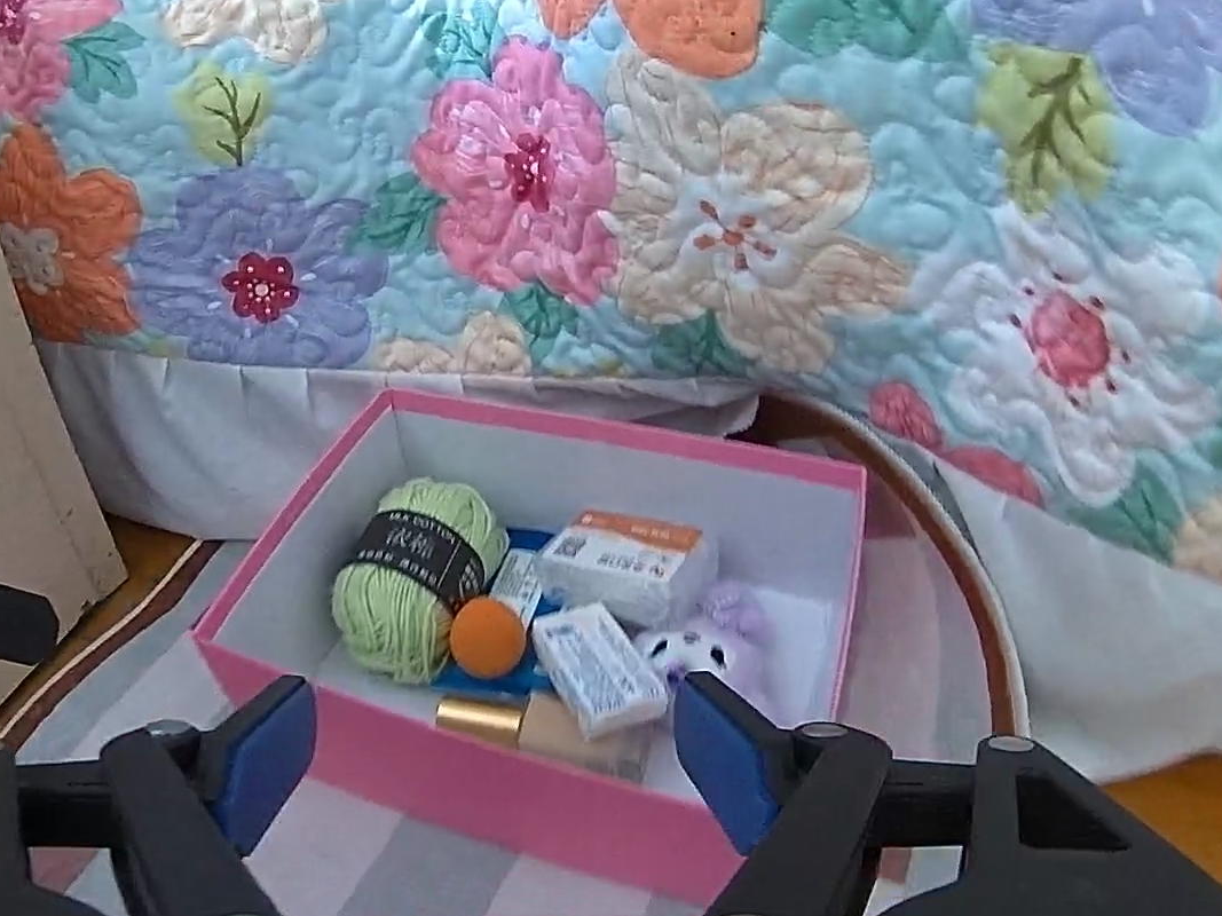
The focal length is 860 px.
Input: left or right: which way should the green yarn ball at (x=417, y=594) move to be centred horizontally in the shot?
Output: Right.
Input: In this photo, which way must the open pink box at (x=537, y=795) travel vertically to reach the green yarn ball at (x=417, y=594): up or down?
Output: Up.
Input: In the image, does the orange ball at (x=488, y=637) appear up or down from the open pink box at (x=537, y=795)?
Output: Up.
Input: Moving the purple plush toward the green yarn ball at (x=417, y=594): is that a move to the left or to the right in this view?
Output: Left.
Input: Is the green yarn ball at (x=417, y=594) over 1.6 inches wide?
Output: Yep.
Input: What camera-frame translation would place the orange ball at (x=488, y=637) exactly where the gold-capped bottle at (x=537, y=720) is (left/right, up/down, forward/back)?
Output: 1.0 inches to the right, 1.5 inches down, 0.9 inches back.
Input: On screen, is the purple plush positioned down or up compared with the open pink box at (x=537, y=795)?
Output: Up.
